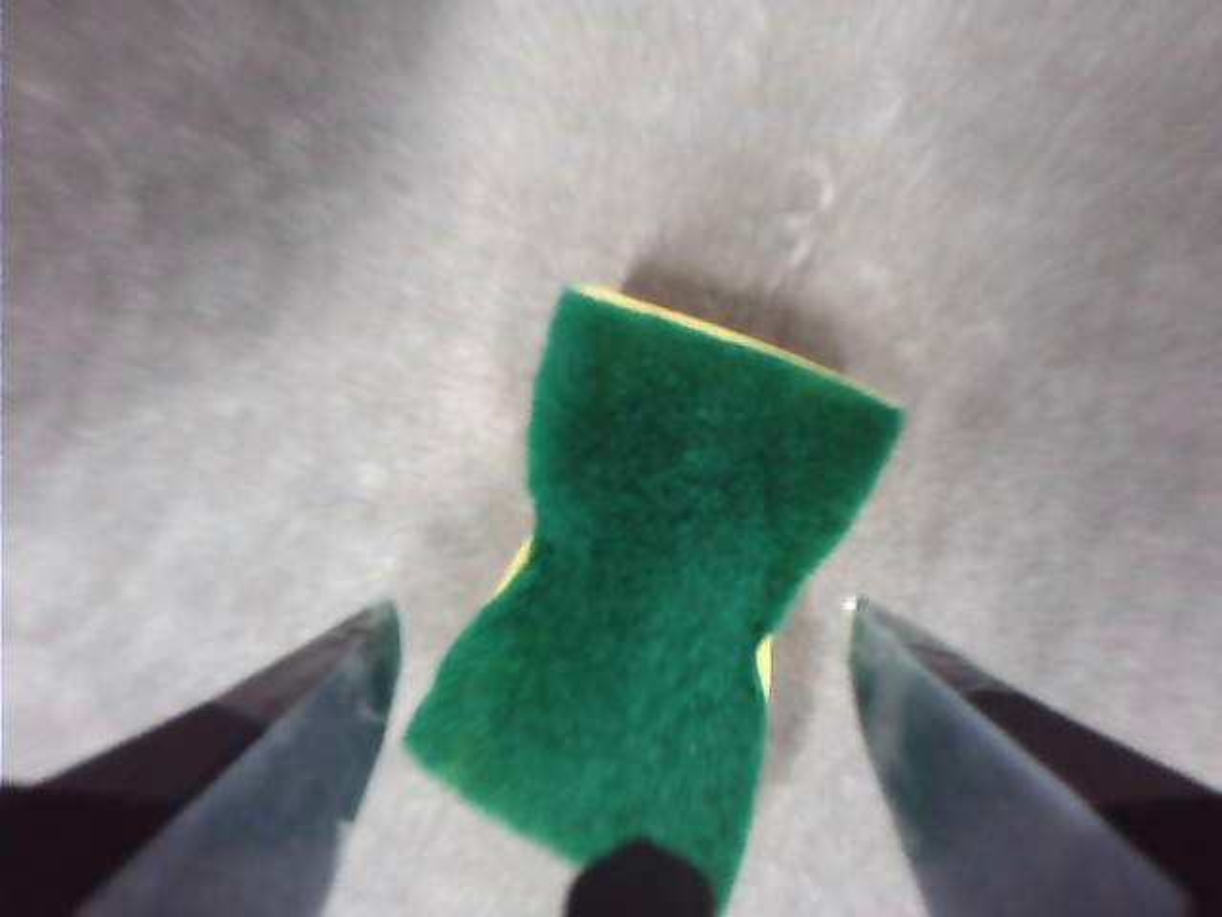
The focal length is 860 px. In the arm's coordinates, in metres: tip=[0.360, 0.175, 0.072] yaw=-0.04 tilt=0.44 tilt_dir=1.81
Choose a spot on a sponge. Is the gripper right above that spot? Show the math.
Sponge: pixel (707, 459)
Where the gripper would land: (642, 603)
Offset right in the image: about 0.012 m
Offset up in the image: about 0.026 m
Image right, in the arm's axes = (cos(yaw), sin(yaw)) = (cos(-0.04), sin(-0.04)) = (0.999, -0.040)
Image up, in the arm's axes = (-sin(yaw), cos(yaw)) = (0.040, 0.999)
Move = offset right * image right + offset up * image up = 0.012 * (0.999, -0.040) + 0.026 * (0.040, 0.999) = (0.013, 0.025) m
Goal = tip + move = (0.360, 0.175) + (0.013, 0.025) = (0.373, 0.200) m
Length of the move = sqrt(0.013^2 + 0.025^2) = 0.028 m
Lined up (within 0.02 m)? 0.028 >= 0.02, so no
